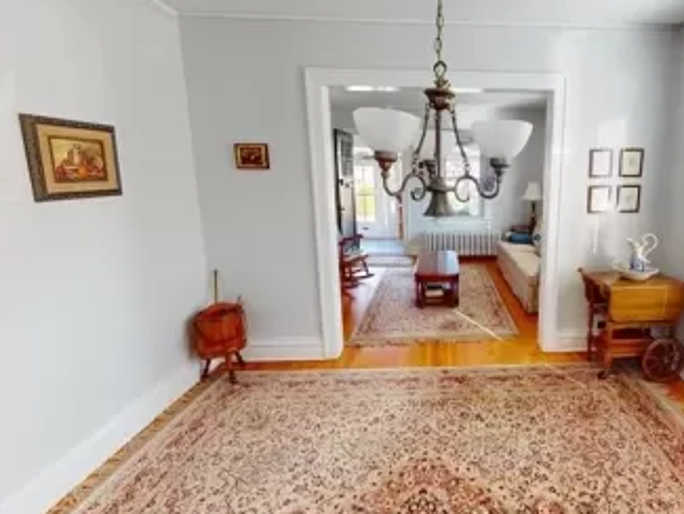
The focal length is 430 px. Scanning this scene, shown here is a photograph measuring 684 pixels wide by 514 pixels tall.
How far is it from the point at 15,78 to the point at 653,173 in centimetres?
340

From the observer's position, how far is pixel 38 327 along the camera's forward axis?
226 cm

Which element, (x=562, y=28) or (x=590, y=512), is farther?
(x=562, y=28)

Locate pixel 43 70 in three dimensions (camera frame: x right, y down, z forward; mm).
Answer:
(-1127, -813, 2213)

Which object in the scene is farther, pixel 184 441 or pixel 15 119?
pixel 184 441

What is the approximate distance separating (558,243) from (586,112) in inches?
36.2

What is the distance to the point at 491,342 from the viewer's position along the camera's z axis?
3205 millimetres

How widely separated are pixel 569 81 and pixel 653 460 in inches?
88.9

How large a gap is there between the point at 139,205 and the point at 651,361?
3.20 metres

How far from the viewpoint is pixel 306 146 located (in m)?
2.95

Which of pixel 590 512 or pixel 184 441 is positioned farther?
pixel 184 441

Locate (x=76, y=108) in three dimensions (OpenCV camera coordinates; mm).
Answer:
(-1081, -711, 2380)

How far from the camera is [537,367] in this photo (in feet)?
8.86

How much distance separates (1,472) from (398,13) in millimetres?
2841

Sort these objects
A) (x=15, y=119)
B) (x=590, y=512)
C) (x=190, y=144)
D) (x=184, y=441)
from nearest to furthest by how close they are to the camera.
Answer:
1. (x=590, y=512)
2. (x=15, y=119)
3. (x=184, y=441)
4. (x=190, y=144)

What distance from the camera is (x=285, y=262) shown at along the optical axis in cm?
321

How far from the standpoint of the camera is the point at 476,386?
2.62 meters

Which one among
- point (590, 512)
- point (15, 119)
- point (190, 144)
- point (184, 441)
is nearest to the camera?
point (590, 512)

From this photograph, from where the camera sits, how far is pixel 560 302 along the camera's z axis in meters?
2.80

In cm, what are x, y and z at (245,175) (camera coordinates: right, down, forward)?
(-48, -56, 311)

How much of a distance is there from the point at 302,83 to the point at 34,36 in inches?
48.6

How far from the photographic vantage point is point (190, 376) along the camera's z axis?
10.6 feet

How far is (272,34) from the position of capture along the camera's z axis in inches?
111
